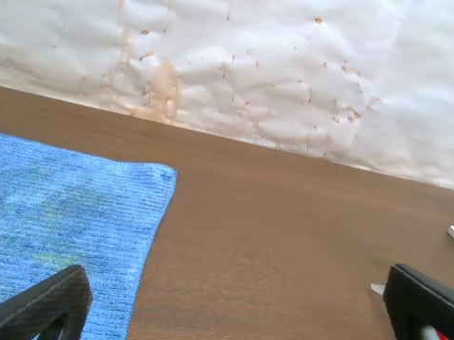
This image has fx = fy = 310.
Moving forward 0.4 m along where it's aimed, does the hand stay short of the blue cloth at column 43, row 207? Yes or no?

no

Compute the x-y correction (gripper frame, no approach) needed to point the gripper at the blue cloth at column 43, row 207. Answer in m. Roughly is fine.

left: 0.21 m, then down: 0.11 m

